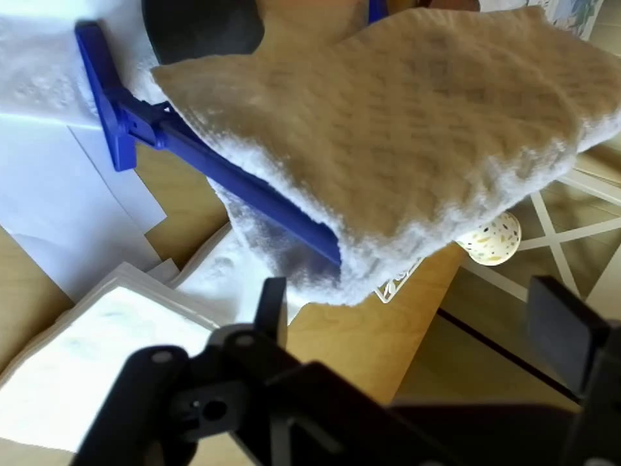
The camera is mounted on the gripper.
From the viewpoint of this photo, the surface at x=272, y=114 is one hundred eighty-nine millimetres away.
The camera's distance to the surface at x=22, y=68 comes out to two hundred ninety-one millimetres.
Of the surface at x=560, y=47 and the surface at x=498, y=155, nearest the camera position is the surface at x=498, y=155.
